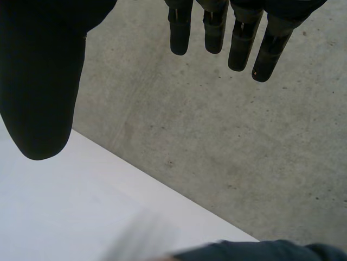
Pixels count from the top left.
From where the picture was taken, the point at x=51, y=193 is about 0.440 m away.
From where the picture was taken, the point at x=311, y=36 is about 0.580 m away.
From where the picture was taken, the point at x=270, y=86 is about 0.619 m away.
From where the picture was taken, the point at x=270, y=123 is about 0.632 m away.
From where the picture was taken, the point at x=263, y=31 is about 0.603 m away.
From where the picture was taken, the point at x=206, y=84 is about 0.659 m away.
